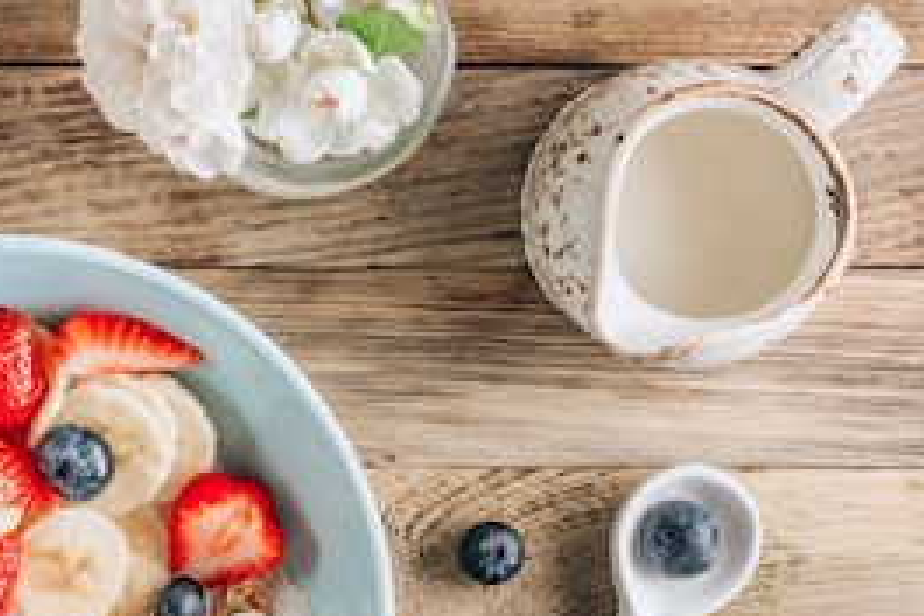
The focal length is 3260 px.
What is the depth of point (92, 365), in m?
0.694
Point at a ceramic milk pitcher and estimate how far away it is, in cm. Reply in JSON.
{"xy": [705, 197], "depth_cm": 72.1}
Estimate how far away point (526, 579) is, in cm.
76.4
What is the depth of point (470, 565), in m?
0.752
